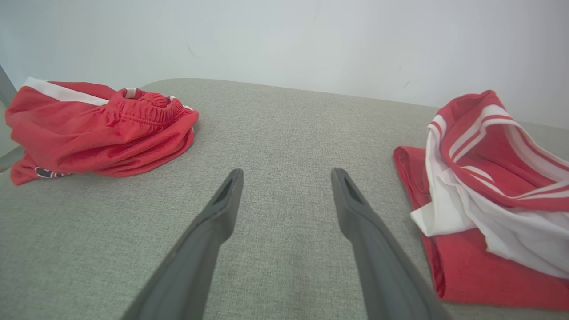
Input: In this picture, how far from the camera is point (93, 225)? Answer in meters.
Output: 0.172 meters
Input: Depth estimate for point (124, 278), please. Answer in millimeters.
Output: 148 millimeters
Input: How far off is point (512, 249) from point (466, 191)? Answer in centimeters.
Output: 5.5 centimeters
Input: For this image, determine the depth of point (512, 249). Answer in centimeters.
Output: 15.9 centimeters
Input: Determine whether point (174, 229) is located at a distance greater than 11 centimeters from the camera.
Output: yes
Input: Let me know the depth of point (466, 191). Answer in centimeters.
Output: 17.4 centimeters
